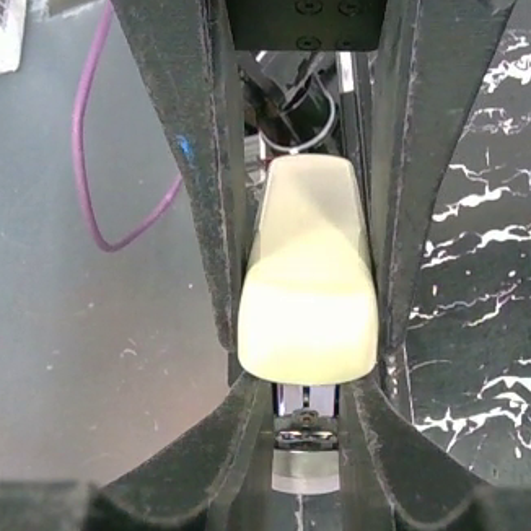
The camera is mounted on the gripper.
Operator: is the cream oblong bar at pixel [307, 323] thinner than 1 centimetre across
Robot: no
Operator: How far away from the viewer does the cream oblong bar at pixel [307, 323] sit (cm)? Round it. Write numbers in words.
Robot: twelve centimetres
